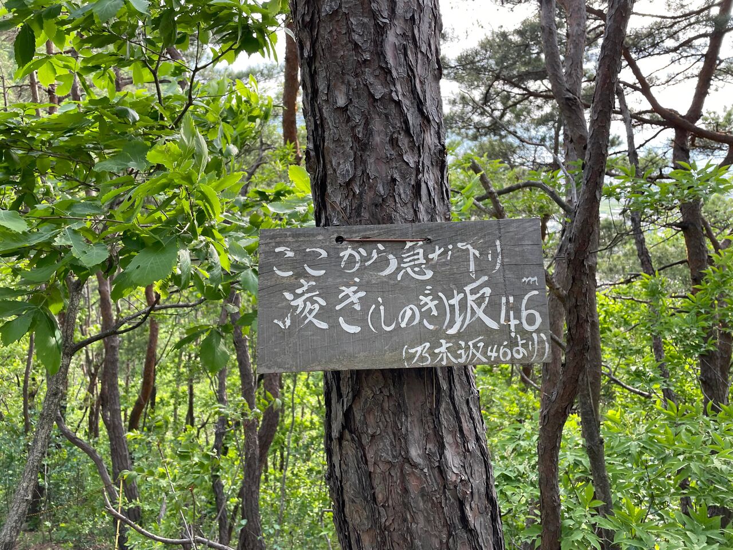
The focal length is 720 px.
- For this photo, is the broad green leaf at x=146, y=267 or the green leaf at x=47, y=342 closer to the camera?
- The closer one is the broad green leaf.
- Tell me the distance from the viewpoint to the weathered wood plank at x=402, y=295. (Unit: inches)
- I'd say 49.3 in.
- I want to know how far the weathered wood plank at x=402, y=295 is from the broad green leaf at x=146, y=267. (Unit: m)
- Close to 0.428 m.
